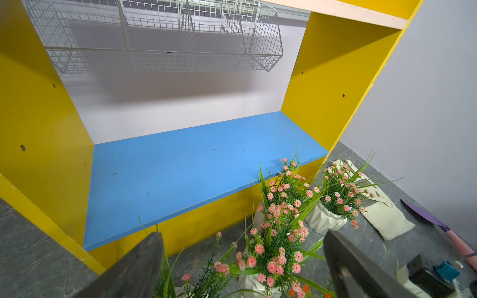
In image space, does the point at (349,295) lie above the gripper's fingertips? no
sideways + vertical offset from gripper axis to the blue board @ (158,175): left by 15.0 cm and down by 9.3 cm
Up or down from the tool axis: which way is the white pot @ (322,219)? down
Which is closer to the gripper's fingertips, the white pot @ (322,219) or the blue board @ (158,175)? the blue board
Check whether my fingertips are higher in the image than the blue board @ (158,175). no
